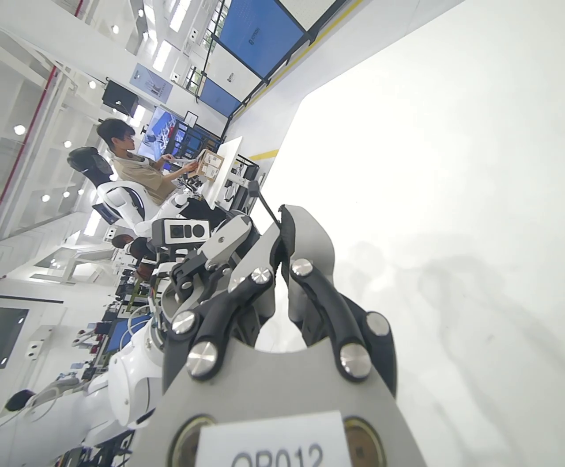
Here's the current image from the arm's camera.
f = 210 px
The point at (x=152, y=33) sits 4.054 m from the camera.
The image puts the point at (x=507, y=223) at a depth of 0.171 m.
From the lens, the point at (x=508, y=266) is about 0.162 m away.
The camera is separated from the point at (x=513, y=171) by 0.179 m.
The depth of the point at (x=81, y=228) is 4.298 m.
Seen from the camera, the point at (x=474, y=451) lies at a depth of 0.140 m.
